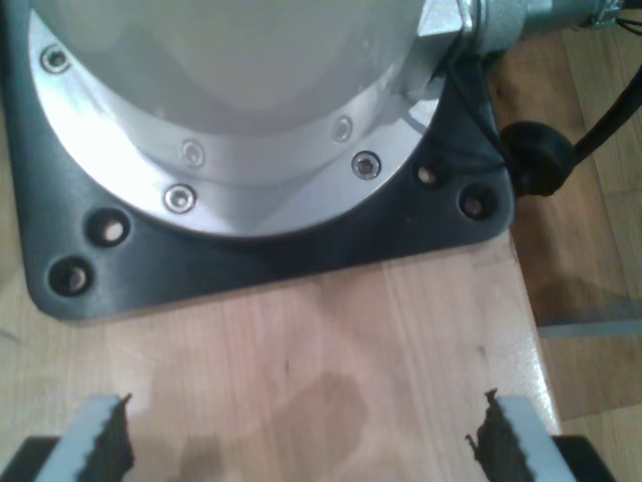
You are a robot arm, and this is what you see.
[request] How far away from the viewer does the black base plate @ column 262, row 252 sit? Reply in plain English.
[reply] In this image, the depth of the black base plate @ column 262, row 252 is roughly 18.0 cm.
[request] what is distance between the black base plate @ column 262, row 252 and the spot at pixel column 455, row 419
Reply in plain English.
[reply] The distance from the black base plate @ column 262, row 252 to the spot at pixel column 455, row 419 is 7.6 cm.
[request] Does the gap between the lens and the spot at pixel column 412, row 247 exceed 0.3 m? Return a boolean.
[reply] False
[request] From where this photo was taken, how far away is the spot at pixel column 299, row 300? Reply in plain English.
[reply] The camera is separated from the spot at pixel column 299, row 300 by 18.4 cm.
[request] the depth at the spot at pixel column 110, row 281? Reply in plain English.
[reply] The camera is separated from the spot at pixel column 110, row 281 by 17.5 cm.
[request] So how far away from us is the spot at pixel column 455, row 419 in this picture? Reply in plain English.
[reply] In camera coordinates, the spot at pixel column 455, row 419 has a depth of 18.2 cm.
